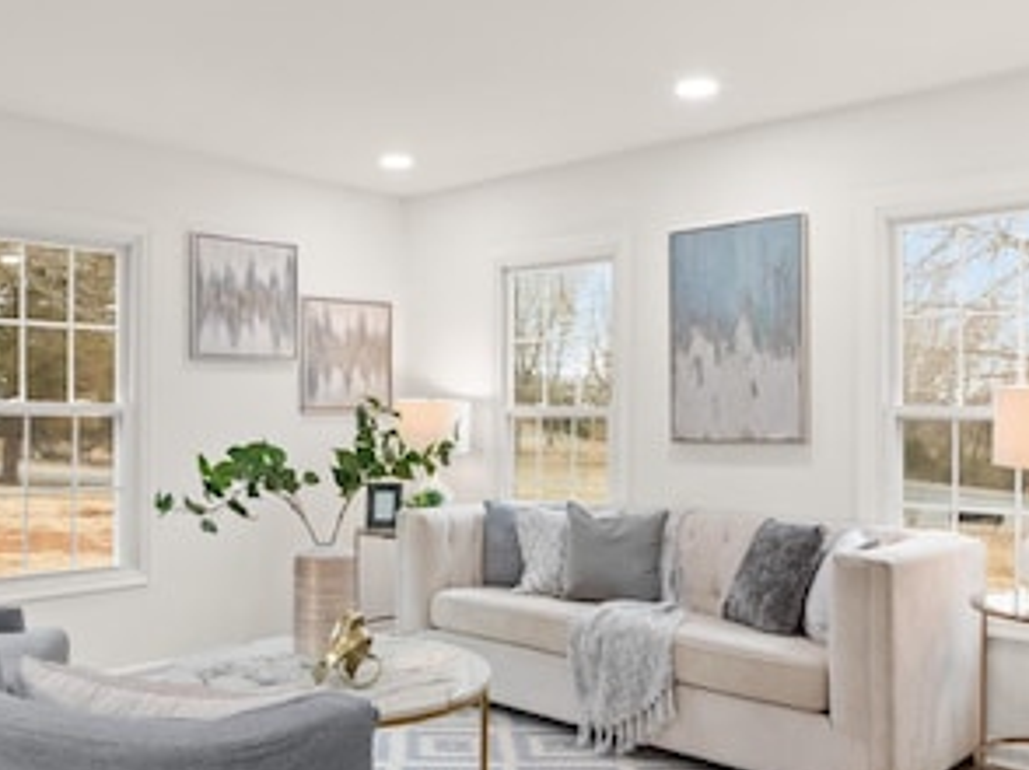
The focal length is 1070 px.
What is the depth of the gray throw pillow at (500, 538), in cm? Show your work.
Endpoints: (502, 502), (502, 588)
Real span ≈ 39.0 cm
Span in the image = 588 − 502 = 86 px
Distance = focal length × real span / span in the image = 1070 × 39.0 / 86 = 485.2 cm
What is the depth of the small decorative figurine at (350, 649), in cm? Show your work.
Endpoints: (348, 611), (348, 686)
Real span ≈ 20.7 cm
Span in the image = 686 − 611 = 75 px
Distance = focal length × real span / span in the image = 1070 × 20.7 / 75 = 295.3 cm
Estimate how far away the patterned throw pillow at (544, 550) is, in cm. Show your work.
Endpoints: (542, 505), (537, 594)
Real span ≈ 38.9 cm
Span in the image = √((542 − 537)² + (594 − 505)²) = 89 px
Distance = focal length × real span / span in the image = 1070 × 38.9 / 89 = 467.7 cm
